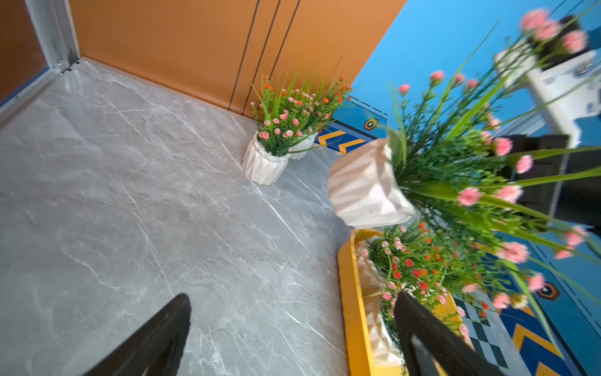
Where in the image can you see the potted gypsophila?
(367, 189)

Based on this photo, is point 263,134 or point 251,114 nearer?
point 263,134

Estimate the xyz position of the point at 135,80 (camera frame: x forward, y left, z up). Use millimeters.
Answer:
(464, 350, 214)

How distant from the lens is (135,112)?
1.371 ft

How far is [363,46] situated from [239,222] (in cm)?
46.6

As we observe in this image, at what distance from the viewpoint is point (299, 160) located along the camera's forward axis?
0.574 meters

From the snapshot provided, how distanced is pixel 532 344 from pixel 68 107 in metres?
1.198

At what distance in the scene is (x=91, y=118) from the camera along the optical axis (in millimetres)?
368

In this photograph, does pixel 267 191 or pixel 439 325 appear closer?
pixel 439 325

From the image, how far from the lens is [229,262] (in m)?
0.340

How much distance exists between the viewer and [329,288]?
0.397m

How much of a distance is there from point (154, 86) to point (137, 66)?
6.1 centimetres

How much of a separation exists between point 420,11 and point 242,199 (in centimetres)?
53.4

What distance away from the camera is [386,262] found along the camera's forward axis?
12.78 inches

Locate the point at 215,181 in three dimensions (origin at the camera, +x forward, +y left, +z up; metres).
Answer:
(0.415, 0.155, 0.006)

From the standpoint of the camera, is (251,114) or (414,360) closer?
(414,360)

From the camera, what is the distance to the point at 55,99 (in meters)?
0.358

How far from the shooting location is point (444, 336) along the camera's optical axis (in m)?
0.069
